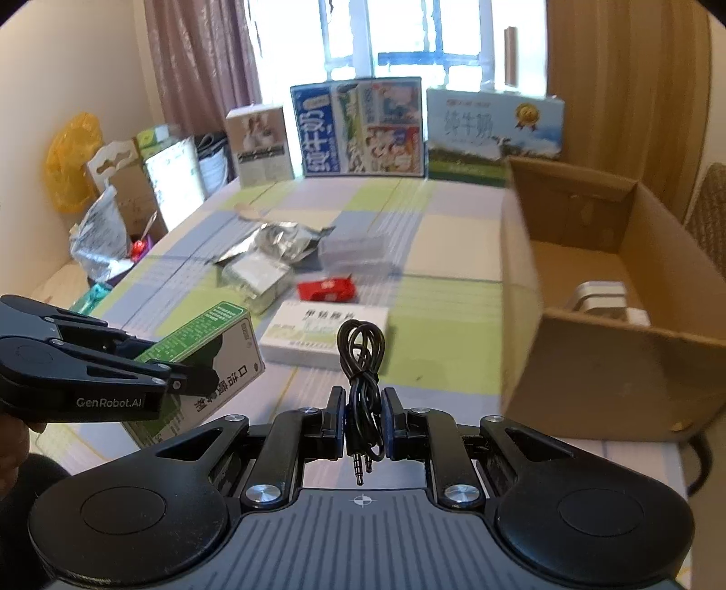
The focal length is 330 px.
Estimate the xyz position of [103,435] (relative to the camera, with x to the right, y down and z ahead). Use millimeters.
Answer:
(-271, 126, 266)

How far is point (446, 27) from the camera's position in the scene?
1.556 m

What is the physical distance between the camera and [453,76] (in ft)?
5.829

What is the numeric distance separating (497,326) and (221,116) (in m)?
1.690

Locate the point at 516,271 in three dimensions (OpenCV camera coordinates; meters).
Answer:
(0.132, -0.038, 0.268)

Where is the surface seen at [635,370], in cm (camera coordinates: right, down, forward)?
(17.9, 3.6, 16.8)

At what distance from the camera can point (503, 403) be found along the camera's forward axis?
0.255 metres

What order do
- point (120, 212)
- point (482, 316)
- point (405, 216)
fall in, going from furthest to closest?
point (120, 212) > point (405, 216) > point (482, 316)

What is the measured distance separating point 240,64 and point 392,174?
1.252 metres

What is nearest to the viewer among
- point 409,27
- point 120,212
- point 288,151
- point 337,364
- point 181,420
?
point 181,420

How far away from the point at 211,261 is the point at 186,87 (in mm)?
1631

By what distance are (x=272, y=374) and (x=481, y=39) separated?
1.635 m

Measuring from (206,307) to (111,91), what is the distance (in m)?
1.816

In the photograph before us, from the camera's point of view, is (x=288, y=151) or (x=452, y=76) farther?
(x=452, y=76)

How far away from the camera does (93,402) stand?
0.122m

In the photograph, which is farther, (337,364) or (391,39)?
(391,39)

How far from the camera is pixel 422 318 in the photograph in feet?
1.184

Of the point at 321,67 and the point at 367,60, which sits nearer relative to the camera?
the point at 367,60

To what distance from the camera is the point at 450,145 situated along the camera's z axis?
0.588 metres

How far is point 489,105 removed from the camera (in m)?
0.506

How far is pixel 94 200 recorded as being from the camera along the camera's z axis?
42.59 inches

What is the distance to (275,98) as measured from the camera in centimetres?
144.8

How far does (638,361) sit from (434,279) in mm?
273
